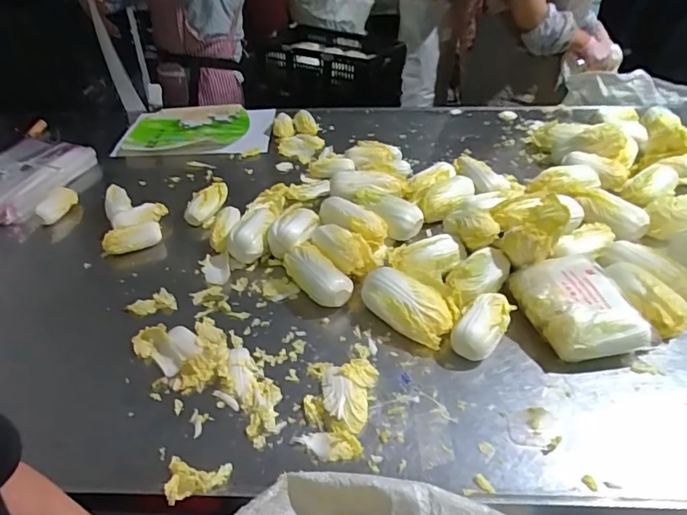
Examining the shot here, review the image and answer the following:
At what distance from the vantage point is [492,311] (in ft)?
2.449

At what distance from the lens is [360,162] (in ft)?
3.811

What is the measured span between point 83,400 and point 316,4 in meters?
2.164

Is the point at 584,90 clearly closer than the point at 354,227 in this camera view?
No

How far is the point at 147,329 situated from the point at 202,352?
0.104 metres

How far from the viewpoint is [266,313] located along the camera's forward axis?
0.815m

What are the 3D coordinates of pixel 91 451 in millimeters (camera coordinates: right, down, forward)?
(-331, 255, 617)

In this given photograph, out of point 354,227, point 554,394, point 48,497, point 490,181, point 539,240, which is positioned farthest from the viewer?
point 490,181

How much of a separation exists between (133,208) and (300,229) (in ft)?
1.173

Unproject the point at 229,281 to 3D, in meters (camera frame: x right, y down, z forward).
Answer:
(-0.206, 0.045, 0.873)

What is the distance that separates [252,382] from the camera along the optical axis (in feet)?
2.300

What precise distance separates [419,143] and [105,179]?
2.716 feet

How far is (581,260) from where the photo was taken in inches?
31.94

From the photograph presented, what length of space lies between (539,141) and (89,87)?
1354 mm

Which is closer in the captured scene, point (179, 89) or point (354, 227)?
point (354, 227)

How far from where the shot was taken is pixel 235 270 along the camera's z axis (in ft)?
2.948

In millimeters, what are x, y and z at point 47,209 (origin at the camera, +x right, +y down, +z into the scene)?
(-629, -102, 1011)

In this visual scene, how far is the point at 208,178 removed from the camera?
3.904 ft

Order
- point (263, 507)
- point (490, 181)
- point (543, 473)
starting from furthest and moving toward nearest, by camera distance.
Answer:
point (490, 181)
point (543, 473)
point (263, 507)

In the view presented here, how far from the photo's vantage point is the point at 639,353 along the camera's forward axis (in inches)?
29.76

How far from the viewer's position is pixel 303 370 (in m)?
0.723

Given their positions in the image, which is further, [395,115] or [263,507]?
[395,115]

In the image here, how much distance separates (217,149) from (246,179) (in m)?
0.149
